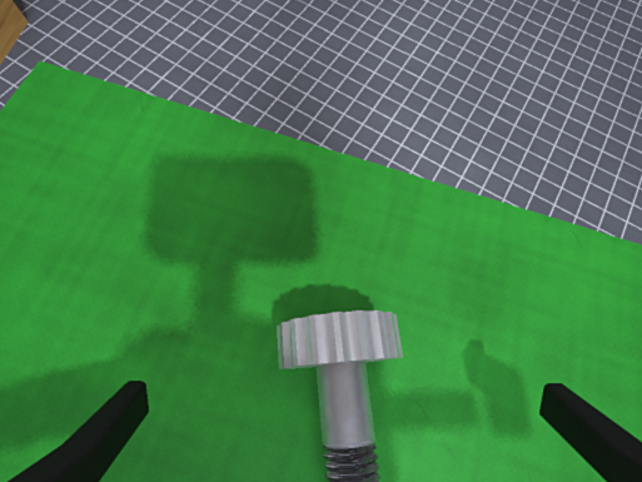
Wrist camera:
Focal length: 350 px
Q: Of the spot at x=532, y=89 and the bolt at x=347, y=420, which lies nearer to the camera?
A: The bolt at x=347, y=420
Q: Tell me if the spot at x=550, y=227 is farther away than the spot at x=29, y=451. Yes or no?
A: Yes
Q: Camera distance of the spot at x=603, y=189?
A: 16.4 centimeters
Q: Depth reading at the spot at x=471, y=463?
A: 11.5 centimeters
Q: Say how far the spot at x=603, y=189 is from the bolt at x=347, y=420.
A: 15.9 centimeters
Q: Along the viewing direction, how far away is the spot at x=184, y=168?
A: 14.9 centimeters
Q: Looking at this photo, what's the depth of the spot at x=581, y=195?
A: 16.2 centimeters
